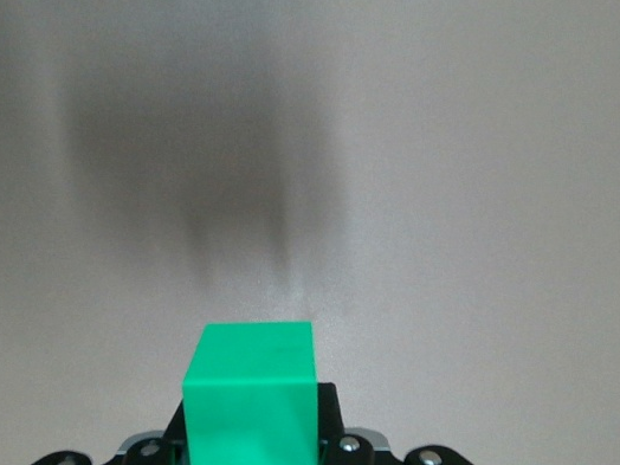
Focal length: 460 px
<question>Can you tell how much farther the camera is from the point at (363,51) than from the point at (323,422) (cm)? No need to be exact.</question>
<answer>11 cm</answer>
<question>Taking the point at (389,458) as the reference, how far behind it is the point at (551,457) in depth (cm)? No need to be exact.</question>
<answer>16 cm</answer>
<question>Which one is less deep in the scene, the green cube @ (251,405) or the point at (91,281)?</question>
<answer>the green cube @ (251,405)</answer>
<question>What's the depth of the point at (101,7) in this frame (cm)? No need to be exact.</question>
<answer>23 cm</answer>
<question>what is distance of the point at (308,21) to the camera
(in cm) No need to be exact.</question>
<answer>24 cm</answer>
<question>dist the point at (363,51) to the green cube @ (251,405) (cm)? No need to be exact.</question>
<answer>19 cm</answer>
